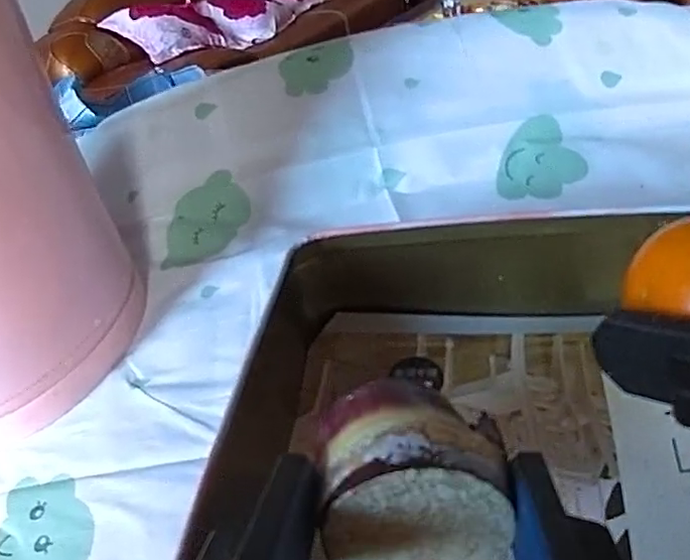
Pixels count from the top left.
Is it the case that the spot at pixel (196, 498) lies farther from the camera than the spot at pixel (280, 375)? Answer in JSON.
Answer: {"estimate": false}
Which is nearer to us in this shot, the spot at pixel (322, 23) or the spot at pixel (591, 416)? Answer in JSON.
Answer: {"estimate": "spot at pixel (591, 416)"}
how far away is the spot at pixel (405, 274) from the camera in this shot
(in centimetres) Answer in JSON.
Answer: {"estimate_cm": 21.1}
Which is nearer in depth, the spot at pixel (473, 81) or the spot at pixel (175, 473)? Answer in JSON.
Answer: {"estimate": "spot at pixel (175, 473)"}
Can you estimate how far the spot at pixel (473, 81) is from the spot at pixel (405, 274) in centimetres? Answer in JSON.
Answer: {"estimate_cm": 17.1}
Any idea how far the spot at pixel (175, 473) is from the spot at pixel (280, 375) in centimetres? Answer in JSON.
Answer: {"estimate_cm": 5.2}
